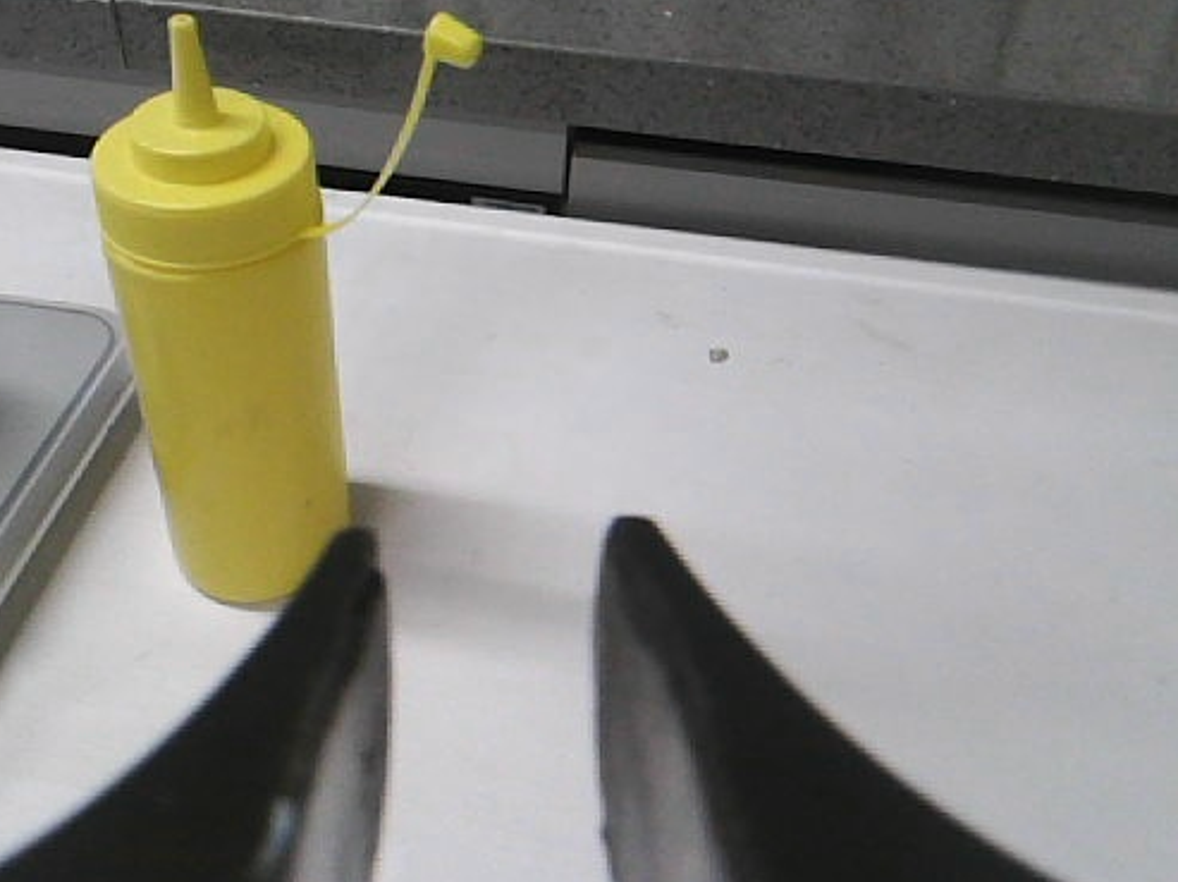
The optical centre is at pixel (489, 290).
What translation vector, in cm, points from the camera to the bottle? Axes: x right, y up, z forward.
(-7.3, 2.4, 30.5)
